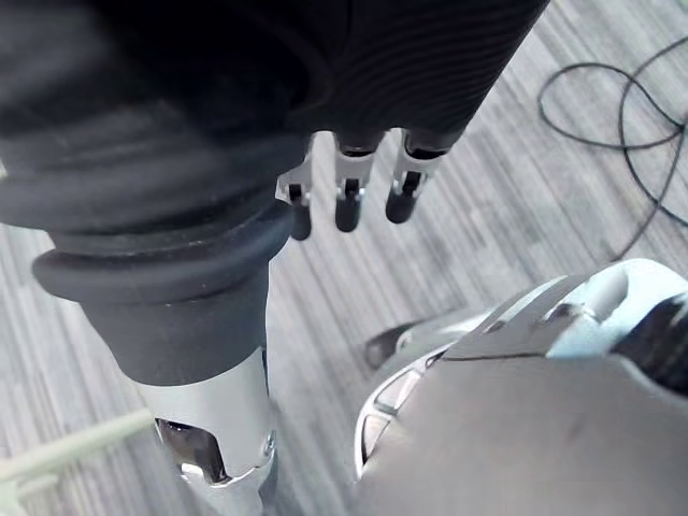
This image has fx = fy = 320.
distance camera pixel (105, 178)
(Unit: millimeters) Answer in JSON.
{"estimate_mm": 54}
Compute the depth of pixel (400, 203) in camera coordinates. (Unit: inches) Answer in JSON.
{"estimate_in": 6}
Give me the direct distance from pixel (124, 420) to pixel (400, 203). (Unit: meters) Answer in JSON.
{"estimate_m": 0.79}
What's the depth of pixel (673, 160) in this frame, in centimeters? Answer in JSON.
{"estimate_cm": 55}
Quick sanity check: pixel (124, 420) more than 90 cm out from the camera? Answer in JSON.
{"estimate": false}
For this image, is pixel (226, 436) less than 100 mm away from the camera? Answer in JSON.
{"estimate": false}
